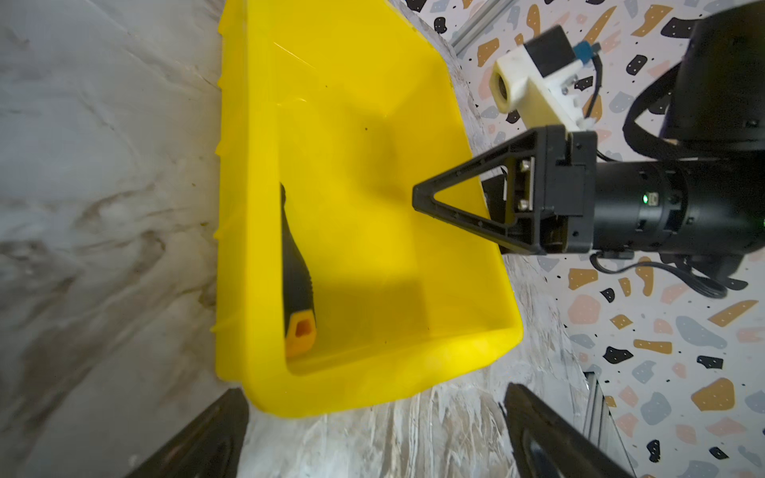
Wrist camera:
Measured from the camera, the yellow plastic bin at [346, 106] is 24.3 centimeters away.
